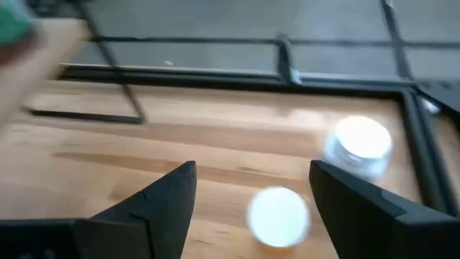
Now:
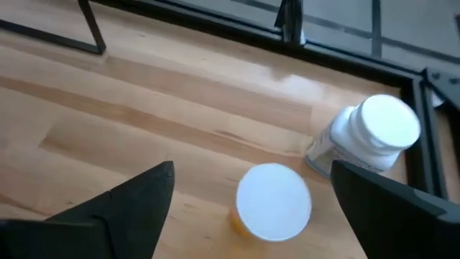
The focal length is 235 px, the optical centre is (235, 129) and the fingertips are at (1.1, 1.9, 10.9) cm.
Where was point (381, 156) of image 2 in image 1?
[364, 168]
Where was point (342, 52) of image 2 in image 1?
[334, 81]
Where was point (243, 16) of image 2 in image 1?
[245, 71]
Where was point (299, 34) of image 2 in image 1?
[291, 76]
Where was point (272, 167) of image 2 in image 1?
[274, 190]
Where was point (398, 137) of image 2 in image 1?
[370, 149]
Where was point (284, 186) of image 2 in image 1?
[284, 203]
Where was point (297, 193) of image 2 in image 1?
[294, 208]
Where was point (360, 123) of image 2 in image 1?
[338, 143]
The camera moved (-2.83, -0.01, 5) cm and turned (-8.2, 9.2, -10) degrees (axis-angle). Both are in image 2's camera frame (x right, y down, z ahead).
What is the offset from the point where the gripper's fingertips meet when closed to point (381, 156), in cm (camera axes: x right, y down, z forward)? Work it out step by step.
Same point in image 1: (364, 168)
Lens distortion: small
Without the rotation = (364, 168) rotated by (8.2, -9.2, 10) degrees = (312, 149)
Parallax in x = 312 - 381 = -69 px
Pixels from centre = 312 - 235 = 77 px
Depth = (focal length · move right - pixels from centre · move ahead) / parallax = (235 · (-2.83) - 77 · 5) / (-69) = (-665.05 - 385) / (-69) = -1050.05 / (-69) = 15.2 cm
Right of the camera = (x - centre x) · depth / focal length = (381 - 235) · 15.2 / 235 = 9.4 cm
Down from the camera = (y - centre y) · depth / focal length = (156 - 129) · 15.2 / 235 = 1.7 cm
Offset = (right, down, depth) - fingertips = (9.4, 1.7, 15.2) - (1.1, 1.9, 10.9) = (8.3, -0.2, 4.3) cm
Between the fingers? no
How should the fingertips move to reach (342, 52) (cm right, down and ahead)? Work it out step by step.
Same point in image 1: (334, 81)
Lens distortion: small
Without the rotation = (334, 81) rotated by (8.2, -9.2, 10) degrees = (304, 63)
Parallax in x = 304 - 342 = -38 px
Pixels from centre = 304 - 235 = 69 px
Depth = (focal length · move right - pixels from centre · move ahead) / parallax = (235 · (-2.83) - 69 · 5) / (-38) = (-665.05 - 345) / (-38) = -1010.05 / (-38) = 26.6 cm
Right of the camera ≈ 12.3 cm
Down from the camera ≈ -8.8 cm
Offset = (right, down, depth) - fingertips = (12.3, -8.8, 26.6) - (1.1, 1.9, 10.9) = (11.2, -10.7, 15.7) cm
Between the fingers? no
